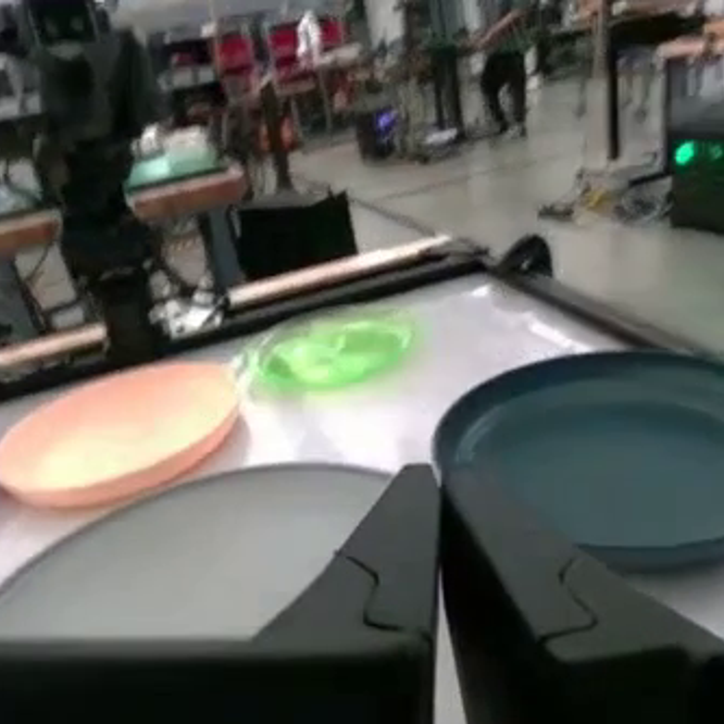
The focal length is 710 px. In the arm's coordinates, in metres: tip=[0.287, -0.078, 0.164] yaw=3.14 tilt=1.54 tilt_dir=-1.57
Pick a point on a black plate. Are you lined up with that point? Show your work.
Black plate: at (638, 455)
Spot straight below the gripper: below the image
Offset right in the image ≈ 0.121 m
Offset up in the image ≈ 0.262 m
Image right, in the arm's axes = (cos(yaw), sin(yaw)) = (cos(3.14), sin(3.14)) = (-1.000, 0.002)
Image up, in the arm's axes = (-sin(yaw), cos(yaw)) = (-0.002, -1.000)
Move = offset right × image right + offset up × image up = 0.121 × (-1.000, 0.002) + 0.262 × (-0.002, -1.000) = (-0.122, -0.262) m
Goal = tip + move = (0.287, -0.078) + (-0.122, -0.262) = (0.165, -0.340) m
Length of the move = √((-0.122)² + (-0.262)²) = 0.289 m
Lined up (within 0.02 m)? 0.289 ≥ 0.02, so no
